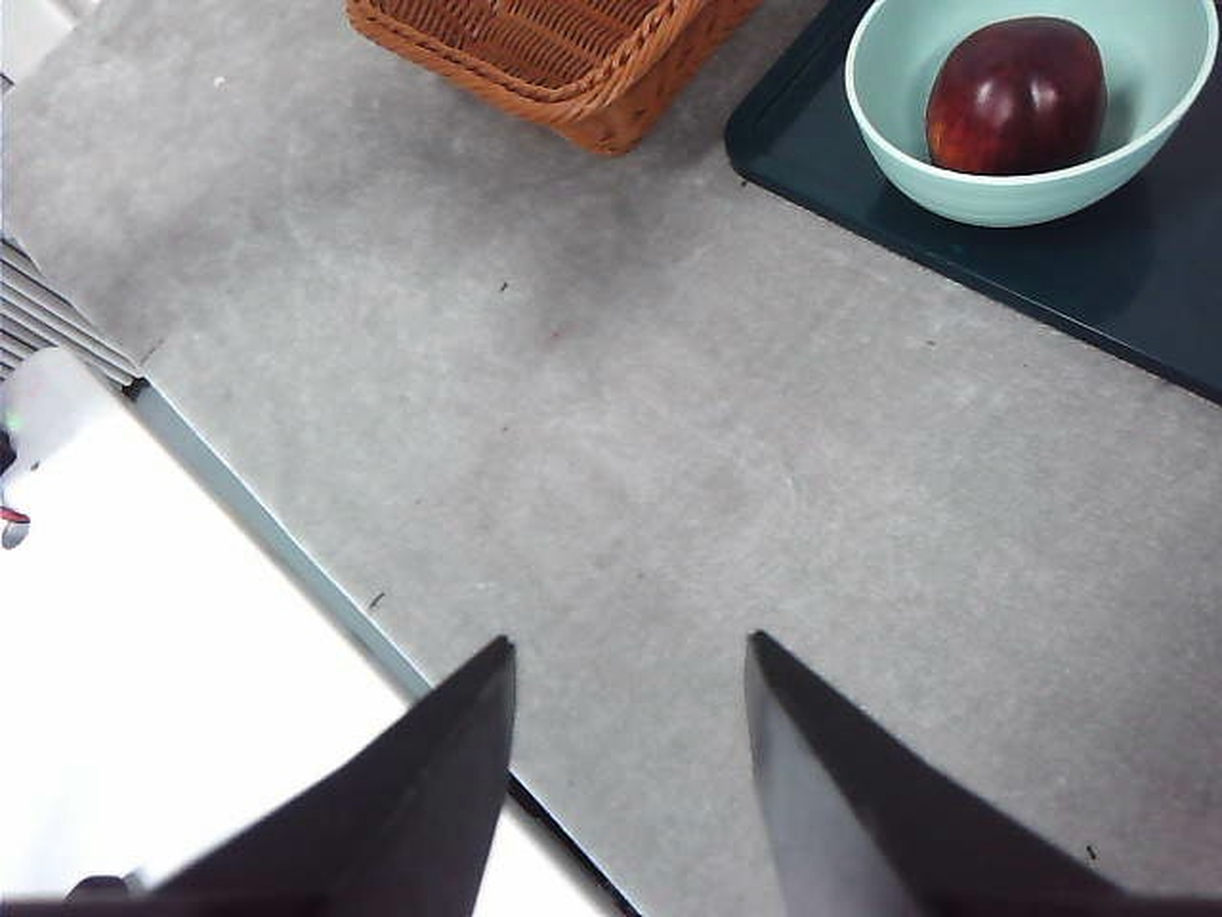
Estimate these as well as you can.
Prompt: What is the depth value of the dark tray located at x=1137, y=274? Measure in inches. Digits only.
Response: 12.5

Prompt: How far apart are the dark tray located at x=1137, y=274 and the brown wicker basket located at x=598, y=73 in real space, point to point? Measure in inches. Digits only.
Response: 8.8

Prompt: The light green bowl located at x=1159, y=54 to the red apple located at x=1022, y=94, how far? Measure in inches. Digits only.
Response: 2.4

